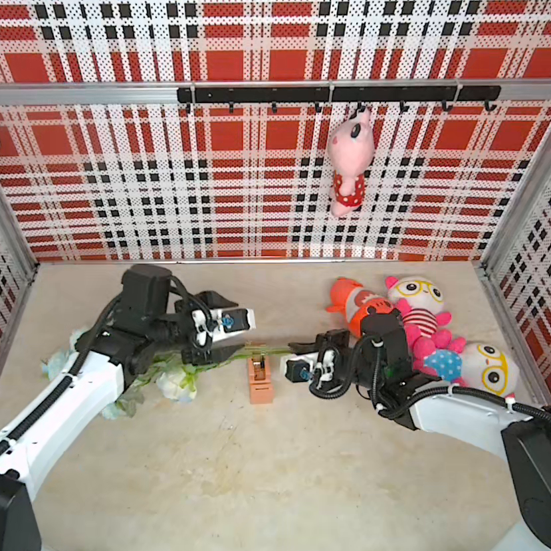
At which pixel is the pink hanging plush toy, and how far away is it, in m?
(350, 143), 0.914 m
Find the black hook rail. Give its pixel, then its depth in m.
(189, 95), 0.894 m
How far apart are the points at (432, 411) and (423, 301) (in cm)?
48.4
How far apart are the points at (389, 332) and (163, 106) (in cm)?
61.9
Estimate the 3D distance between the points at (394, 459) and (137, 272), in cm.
60.0
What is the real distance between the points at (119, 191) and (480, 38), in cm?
77.8
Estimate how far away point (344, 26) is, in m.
0.841
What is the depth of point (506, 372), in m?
0.941
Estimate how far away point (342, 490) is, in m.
0.878
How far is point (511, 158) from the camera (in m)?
1.048
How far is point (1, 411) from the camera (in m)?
0.979
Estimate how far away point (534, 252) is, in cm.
110.6
